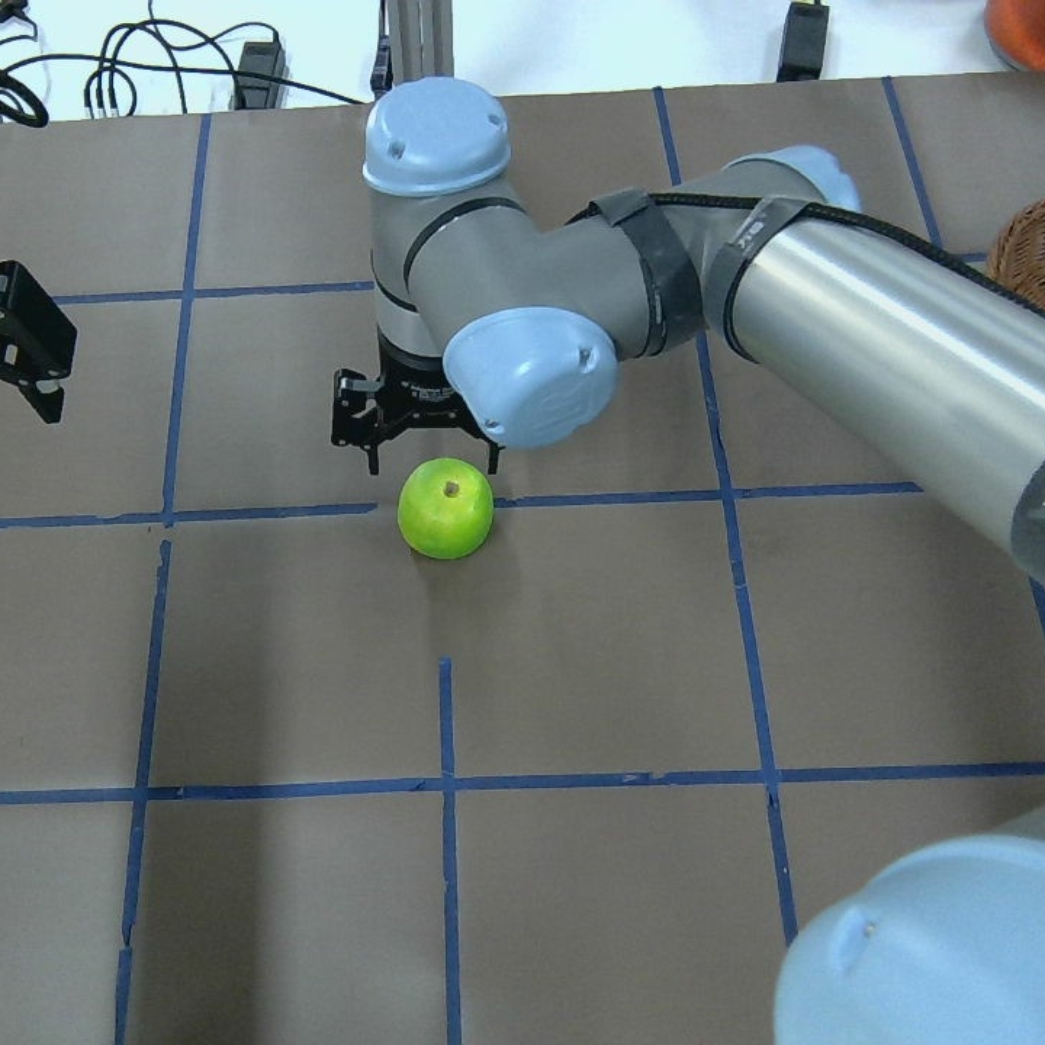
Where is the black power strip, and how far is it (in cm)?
(259, 57), 121.3 cm
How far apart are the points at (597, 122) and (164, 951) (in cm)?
87.3
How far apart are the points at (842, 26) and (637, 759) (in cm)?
92.9
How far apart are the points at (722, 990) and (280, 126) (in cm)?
91.3
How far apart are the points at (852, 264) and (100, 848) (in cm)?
65.9
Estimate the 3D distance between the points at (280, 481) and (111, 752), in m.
0.27
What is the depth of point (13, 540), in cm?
89.6
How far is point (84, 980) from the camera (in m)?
0.74
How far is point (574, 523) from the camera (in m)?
0.87
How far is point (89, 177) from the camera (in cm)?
106.0
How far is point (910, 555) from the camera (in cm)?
84.0
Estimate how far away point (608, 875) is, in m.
0.75
